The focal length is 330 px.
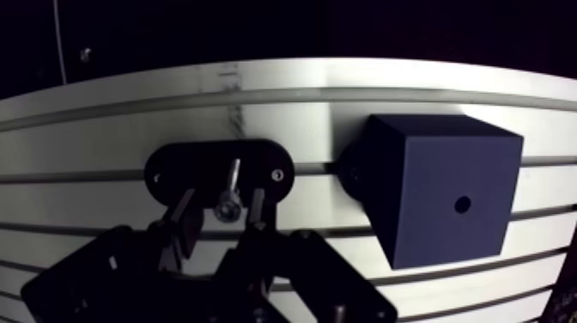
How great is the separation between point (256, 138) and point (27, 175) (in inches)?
8.63

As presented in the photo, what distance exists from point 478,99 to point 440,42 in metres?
0.052

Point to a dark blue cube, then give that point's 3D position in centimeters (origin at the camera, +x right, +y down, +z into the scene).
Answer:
[433,185], at (7.4, 0.7, 15.2)

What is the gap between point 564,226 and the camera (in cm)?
23.9

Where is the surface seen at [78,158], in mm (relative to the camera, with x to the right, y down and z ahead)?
(-162, -9, 221)

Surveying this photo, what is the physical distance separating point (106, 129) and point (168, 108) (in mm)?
53

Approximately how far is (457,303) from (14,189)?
0.434 metres

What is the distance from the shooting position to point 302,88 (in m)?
0.209

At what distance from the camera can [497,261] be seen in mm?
253

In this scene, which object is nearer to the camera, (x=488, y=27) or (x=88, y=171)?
(x=488, y=27)

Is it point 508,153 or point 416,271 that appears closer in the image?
point 508,153

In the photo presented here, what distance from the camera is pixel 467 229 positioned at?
0.160 meters

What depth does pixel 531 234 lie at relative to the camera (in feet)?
0.791

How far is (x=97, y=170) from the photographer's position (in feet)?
0.743

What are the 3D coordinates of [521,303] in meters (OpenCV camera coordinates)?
(0.259, 0.146, 0.269)

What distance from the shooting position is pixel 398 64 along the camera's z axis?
0.656 feet

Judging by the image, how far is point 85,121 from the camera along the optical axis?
21.3 cm

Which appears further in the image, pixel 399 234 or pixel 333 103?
pixel 333 103
